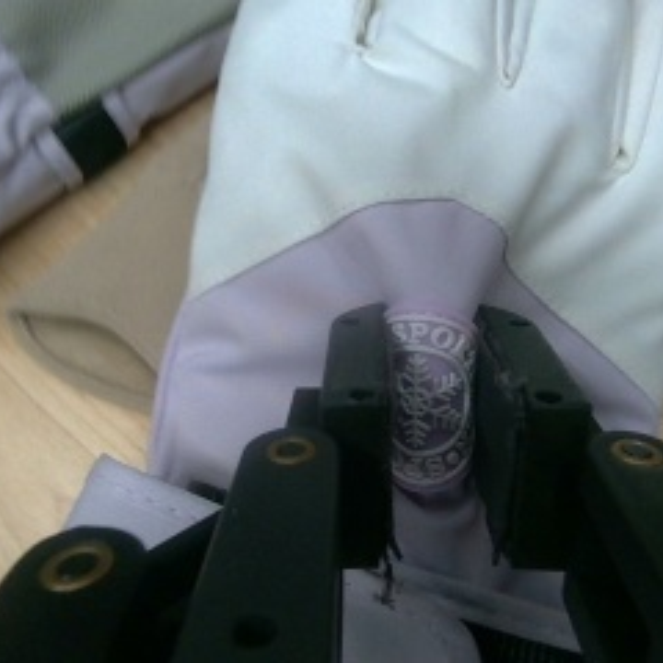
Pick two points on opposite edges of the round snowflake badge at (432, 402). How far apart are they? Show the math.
Actual size: about 2.8 cm
Edge pixels: (432, 316), (432, 501)
Apparent size = 501 - 316 = 185 px
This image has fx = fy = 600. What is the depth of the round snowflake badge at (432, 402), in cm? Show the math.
Depth = focal length * actual size / apparent size = 600 * 2.8 / 185 = 9.1 cm
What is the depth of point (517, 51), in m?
0.10
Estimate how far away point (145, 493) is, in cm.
9.7
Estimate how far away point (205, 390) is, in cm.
10.4
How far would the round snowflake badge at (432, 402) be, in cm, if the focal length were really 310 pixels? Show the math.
Depth = focal length * actual size / apparent size = 310 * 2.8 / 185 = 4.7 cm
